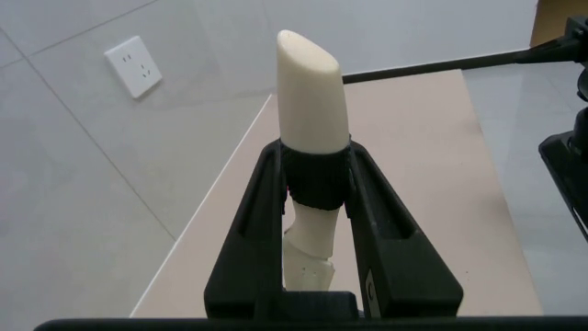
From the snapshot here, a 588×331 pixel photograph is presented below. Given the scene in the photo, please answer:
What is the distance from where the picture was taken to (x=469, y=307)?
0.371m

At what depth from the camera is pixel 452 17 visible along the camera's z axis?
5.977 feet

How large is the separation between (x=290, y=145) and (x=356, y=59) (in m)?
2.115

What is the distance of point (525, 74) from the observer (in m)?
2.022

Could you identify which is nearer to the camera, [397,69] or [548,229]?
[548,229]

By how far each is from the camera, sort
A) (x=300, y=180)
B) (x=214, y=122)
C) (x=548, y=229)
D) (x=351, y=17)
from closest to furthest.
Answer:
(x=300, y=180)
(x=214, y=122)
(x=548, y=229)
(x=351, y=17)

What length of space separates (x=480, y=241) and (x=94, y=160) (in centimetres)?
60.6

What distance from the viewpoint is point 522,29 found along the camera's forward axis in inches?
72.45

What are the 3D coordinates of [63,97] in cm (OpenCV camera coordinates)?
(-33.8, -10.9, 44.3)

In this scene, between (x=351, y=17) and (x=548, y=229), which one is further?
(x=351, y=17)

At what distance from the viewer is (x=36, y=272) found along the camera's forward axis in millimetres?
387

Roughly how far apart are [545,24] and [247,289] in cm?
252.3

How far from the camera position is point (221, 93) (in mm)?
830

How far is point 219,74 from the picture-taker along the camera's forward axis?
2.705ft

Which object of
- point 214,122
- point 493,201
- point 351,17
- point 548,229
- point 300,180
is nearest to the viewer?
point 300,180

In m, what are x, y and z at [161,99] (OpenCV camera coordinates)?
(-0.270, -0.148, 0.621)

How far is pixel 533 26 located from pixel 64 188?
97.30 inches

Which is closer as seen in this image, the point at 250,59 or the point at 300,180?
the point at 300,180

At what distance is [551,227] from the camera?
3.675ft

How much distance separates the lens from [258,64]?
1068mm

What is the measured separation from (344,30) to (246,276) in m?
2.087

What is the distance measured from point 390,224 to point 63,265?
0.496 m

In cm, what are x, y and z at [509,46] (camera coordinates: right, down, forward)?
(141.3, -80.7, 190.7)
